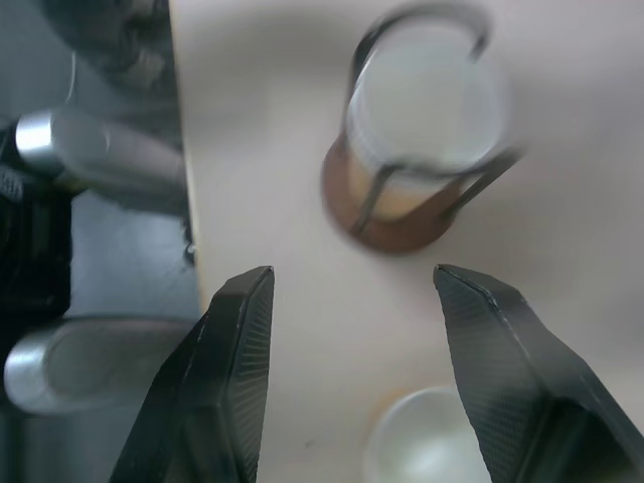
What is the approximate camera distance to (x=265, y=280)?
90 millimetres

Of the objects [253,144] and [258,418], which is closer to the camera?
[258,418]

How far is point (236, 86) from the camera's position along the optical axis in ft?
1.02

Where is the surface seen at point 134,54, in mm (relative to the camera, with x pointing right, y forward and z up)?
(-468, 1007, 482)

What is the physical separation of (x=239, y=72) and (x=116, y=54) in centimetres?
83.9

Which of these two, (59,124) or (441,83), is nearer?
(441,83)

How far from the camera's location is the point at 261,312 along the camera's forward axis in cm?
8.3

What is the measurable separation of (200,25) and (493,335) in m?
0.34

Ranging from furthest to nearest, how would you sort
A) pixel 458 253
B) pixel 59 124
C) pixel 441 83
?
1. pixel 59 124
2. pixel 458 253
3. pixel 441 83

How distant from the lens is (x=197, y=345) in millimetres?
68

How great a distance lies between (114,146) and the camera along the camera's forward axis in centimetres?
47.2

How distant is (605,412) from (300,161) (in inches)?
10.27

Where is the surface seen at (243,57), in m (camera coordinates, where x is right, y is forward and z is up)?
(-0.059, 0.316, 0.148)

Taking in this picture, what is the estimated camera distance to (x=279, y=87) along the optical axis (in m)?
0.31

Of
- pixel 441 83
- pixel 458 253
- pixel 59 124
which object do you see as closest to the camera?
pixel 441 83

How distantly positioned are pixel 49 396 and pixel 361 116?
1.248 feet

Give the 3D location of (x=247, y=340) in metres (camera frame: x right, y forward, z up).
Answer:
(-0.013, 0.072, -0.018)

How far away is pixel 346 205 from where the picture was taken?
0.29 m

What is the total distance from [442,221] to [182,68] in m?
0.23

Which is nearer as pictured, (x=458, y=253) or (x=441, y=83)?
(x=441, y=83)

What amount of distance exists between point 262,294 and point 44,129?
39.7 centimetres

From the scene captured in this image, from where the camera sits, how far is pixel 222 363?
0.06 meters

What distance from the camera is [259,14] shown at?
323 millimetres
